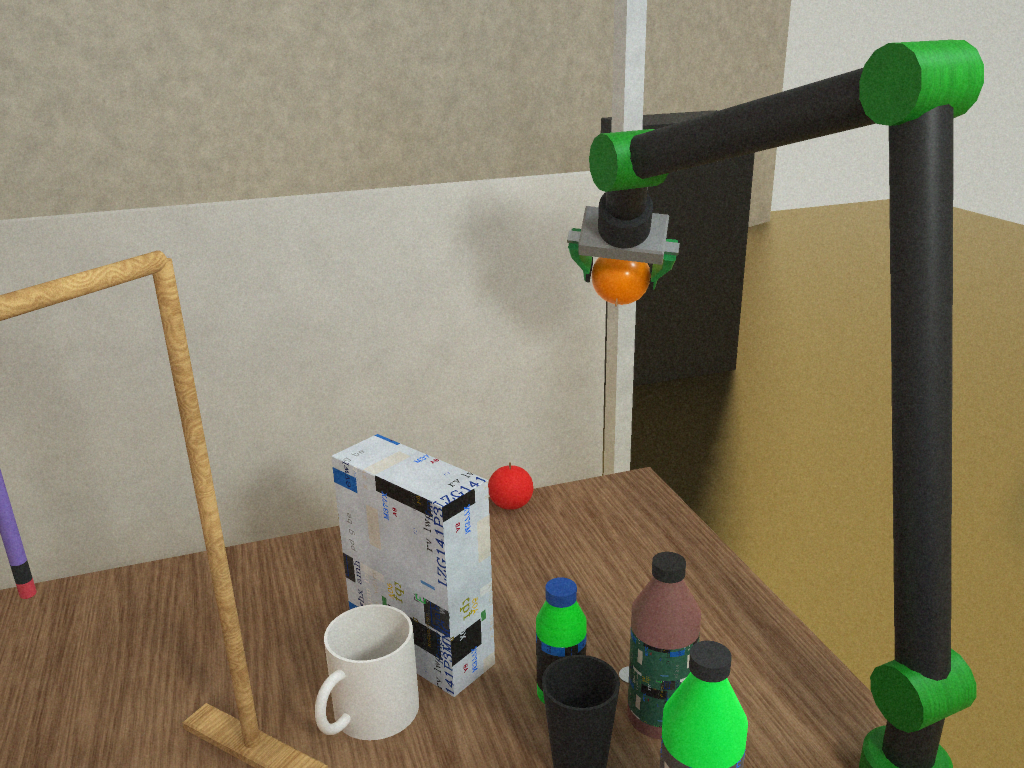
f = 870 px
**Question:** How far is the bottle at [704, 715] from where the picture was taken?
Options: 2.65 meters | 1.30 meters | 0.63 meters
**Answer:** 0.63 meters

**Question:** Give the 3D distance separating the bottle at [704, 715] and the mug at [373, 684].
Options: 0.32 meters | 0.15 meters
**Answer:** 0.32 meters

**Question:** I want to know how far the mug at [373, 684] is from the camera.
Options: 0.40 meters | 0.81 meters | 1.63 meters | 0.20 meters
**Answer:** 0.81 meters

